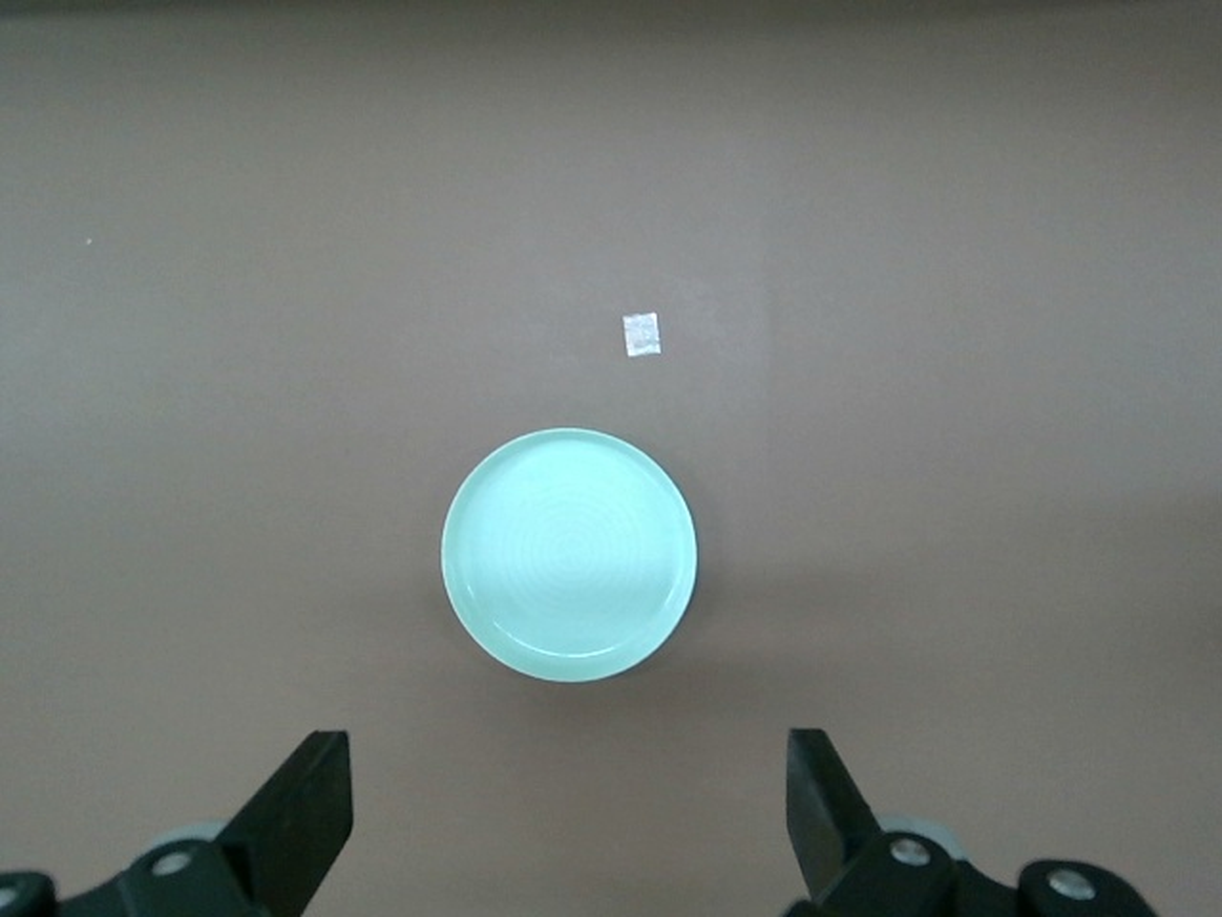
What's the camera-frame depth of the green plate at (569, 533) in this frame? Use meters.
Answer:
0.547
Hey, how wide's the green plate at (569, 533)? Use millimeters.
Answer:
185
